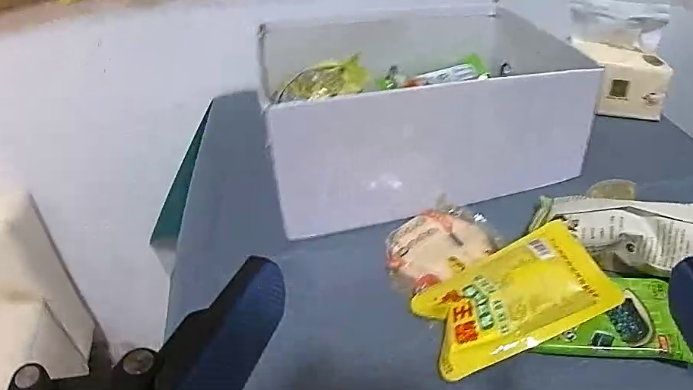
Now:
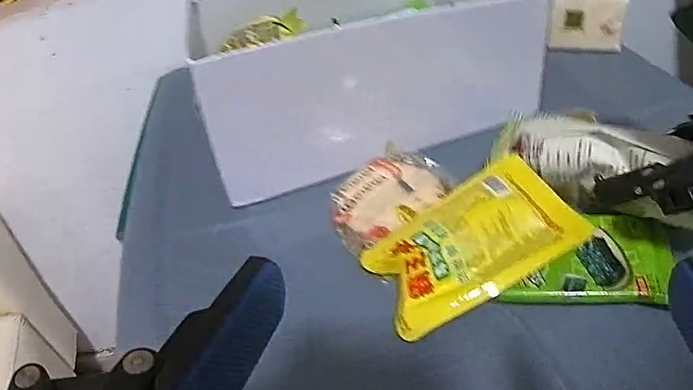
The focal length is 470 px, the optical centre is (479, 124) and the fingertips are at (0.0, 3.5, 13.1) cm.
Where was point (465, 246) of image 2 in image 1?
[510, 302]
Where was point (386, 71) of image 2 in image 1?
[443, 129]
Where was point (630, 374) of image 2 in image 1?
out of view
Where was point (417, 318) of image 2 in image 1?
[460, 361]
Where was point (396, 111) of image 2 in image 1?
[449, 166]
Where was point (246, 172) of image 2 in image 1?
[305, 209]
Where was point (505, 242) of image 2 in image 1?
[545, 301]
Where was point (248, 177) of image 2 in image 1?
[307, 213]
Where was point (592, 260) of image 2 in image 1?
[620, 319]
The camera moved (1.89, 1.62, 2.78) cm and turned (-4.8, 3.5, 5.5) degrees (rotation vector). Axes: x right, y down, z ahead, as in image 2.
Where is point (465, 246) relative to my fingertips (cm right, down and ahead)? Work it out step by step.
Same point in image 1: (510, 302)
Lens distortion: too large to triangulate
Depth by eye ≈ 26.2 cm
Right of the camera ≈ -0.8 cm
Down from the camera ≈ 7.0 cm
Offset = (right, down, depth) - fingertips = (-0.8, 7.0, 26.2) - (0.0, 3.5, 13.1) = (-0.8, 3.5, 13.1) cm
Would the fingertips close on that exact spot? no
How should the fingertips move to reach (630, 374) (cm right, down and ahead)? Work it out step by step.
Same point in image 1: out of view, so can't triangulate
Depth by eye ≈ 22.2 cm
Right of the camera ≈ 8.3 cm
Down from the camera ≈ 13.7 cm
Offset = (right, down, depth) - fingertips = (8.3, 13.7, 22.2) - (0.0, 3.5, 13.1) = (8.3, 10.2, 9.1) cm
Would the fingertips close on that exact spot? no
